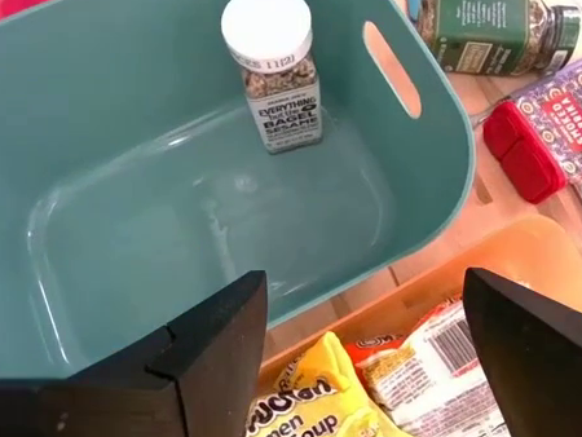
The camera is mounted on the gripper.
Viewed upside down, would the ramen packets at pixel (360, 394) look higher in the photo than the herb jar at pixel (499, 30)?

yes

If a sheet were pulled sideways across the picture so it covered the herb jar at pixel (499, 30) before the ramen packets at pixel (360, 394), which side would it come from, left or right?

right

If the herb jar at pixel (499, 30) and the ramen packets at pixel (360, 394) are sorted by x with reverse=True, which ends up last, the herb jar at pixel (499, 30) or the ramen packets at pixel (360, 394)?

the ramen packets

